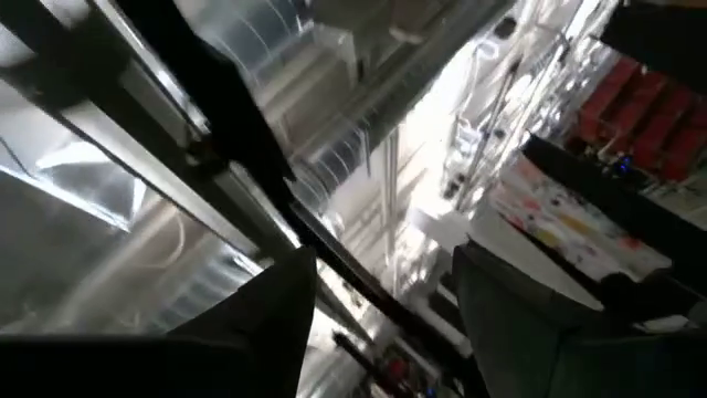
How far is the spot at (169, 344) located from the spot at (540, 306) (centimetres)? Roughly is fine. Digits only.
6
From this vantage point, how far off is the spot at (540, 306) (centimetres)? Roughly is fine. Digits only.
7
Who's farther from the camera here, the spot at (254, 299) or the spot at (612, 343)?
spot at (254, 299)
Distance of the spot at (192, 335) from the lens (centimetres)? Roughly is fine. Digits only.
6
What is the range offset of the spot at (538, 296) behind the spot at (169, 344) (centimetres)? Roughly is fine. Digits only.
4
